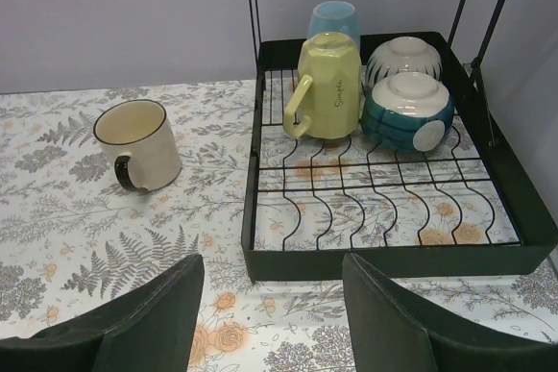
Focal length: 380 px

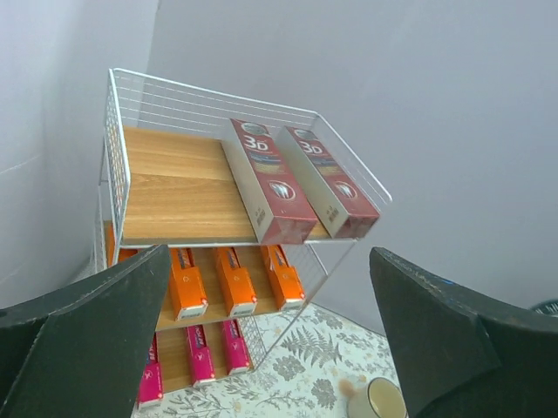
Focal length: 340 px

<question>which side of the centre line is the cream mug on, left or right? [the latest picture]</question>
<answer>Right</answer>
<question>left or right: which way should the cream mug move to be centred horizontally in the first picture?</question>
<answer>Right</answer>
